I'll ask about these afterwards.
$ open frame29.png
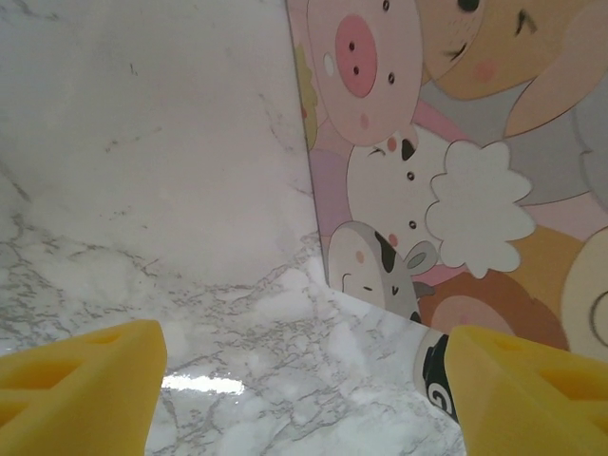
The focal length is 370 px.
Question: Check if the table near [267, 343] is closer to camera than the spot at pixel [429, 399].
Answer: yes

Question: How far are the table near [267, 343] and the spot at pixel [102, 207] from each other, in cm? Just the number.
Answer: 9.7

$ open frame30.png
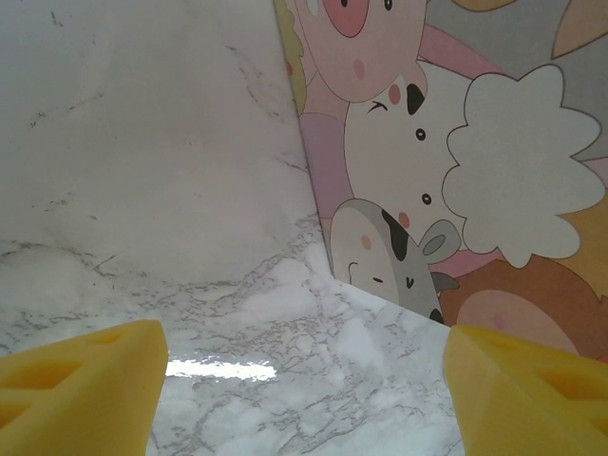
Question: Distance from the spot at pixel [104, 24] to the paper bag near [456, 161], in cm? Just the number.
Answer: 10.8

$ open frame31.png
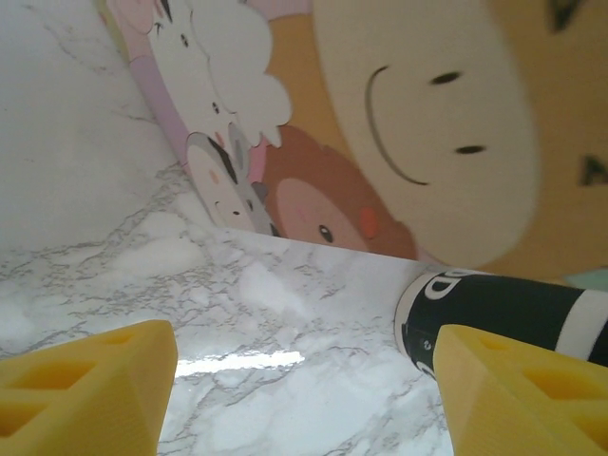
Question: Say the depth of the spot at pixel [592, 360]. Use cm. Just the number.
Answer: 13.5

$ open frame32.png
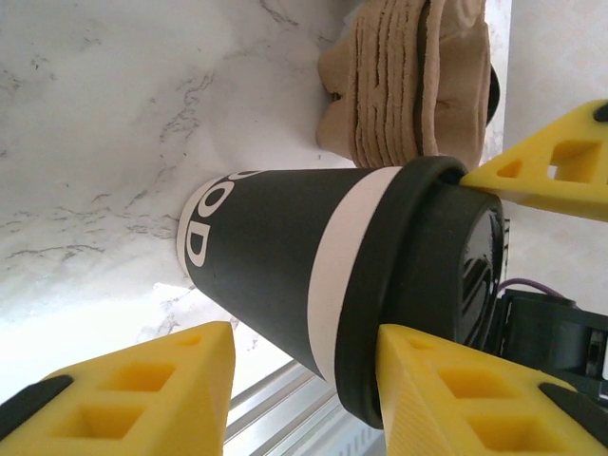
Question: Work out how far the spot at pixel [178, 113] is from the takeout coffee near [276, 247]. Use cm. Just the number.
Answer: 9.2

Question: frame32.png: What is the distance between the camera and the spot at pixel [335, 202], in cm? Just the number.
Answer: 10.8

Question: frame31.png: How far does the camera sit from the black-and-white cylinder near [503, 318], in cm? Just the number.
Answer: 17.1

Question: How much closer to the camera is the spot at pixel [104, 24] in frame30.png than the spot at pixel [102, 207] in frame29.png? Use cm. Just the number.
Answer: 2.1

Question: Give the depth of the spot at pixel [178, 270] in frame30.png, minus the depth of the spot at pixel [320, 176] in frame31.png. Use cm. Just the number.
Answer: 4.9

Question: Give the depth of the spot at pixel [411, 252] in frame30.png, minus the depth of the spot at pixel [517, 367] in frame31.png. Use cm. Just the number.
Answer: 5.3

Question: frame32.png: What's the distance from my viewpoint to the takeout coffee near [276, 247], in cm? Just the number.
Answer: 11.5

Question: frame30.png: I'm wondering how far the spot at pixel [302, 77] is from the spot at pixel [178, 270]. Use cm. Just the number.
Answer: 8.3

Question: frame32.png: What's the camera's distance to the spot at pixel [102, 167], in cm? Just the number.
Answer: 14.6

